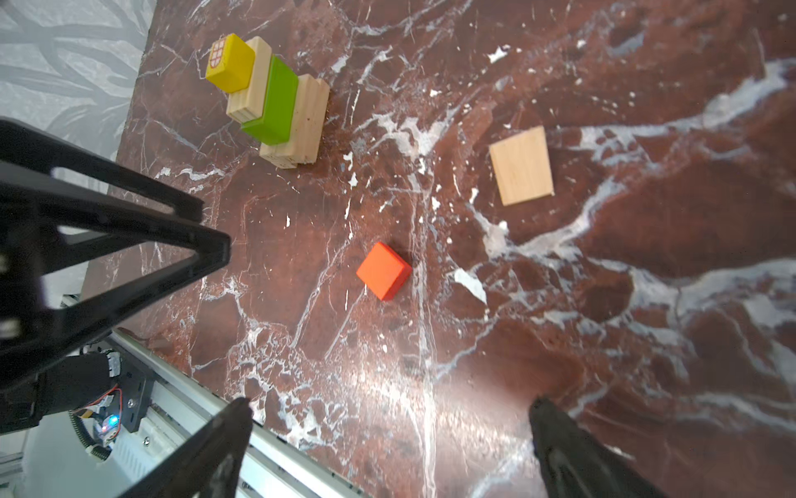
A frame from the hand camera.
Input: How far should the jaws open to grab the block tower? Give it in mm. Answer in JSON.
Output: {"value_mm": 69}
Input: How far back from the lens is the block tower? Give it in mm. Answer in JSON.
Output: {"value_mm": 247}
